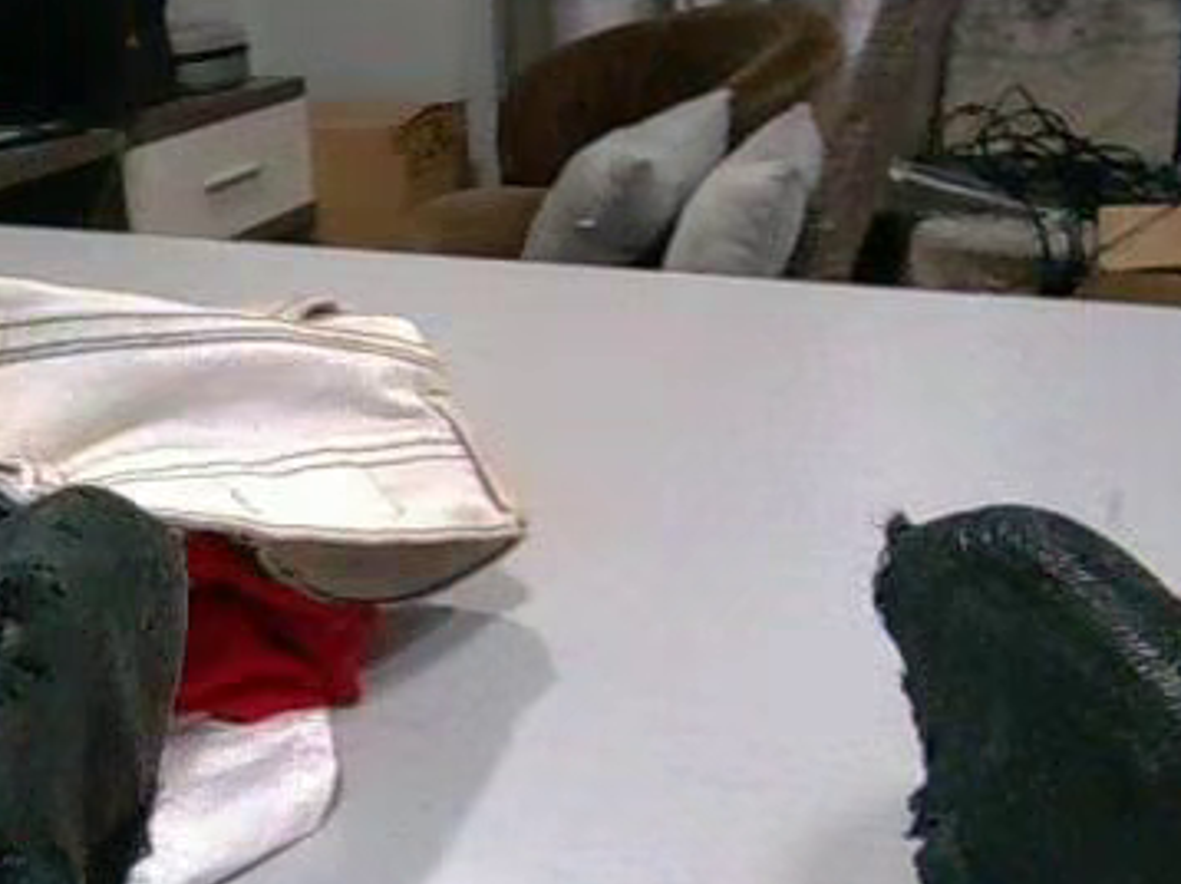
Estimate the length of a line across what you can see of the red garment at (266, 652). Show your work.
Physical size ~ 3.8 cm
Edge pixels: (252, 719), (281, 584)
Size in pixels = sqrt((281 - 252)**2 + (719 - 584)**2) = 138 px
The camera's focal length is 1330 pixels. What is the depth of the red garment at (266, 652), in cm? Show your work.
Distance from the camera = focal length * physical size / size in pixels = 1330 * 3.8 / 138 = 36.6 cm
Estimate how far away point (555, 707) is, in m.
0.396
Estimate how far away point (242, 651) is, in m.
0.367
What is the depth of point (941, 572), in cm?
9.1
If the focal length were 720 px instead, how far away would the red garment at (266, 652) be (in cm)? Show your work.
Distance from the camera = focal length * physical size / size in pixels = 720 * 3.8 / 138 = 19.8 cm
